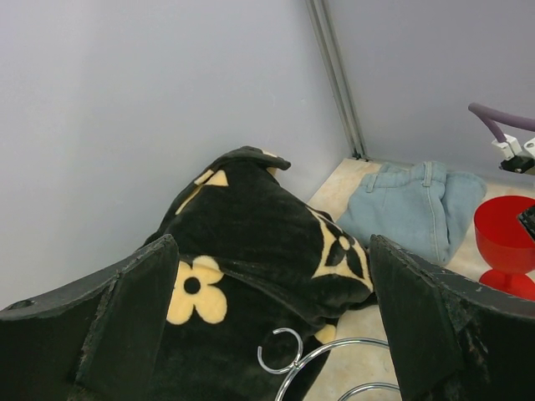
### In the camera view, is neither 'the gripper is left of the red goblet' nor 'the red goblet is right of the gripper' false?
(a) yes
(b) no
a

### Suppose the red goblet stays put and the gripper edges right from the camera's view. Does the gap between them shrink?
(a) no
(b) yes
b

